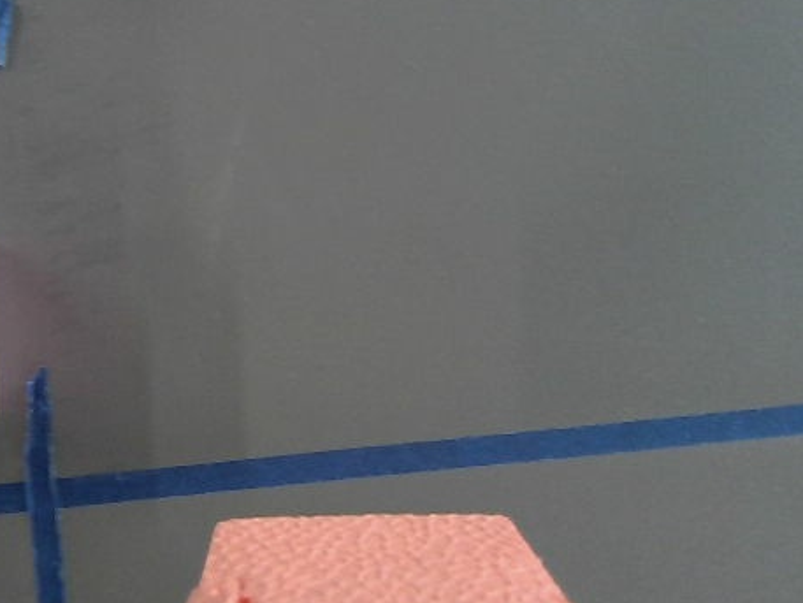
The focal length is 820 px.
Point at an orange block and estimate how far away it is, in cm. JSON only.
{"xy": [445, 588], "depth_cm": 10.1}
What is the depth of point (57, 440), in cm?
27.1
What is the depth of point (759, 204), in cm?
27.7
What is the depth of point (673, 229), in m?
0.276
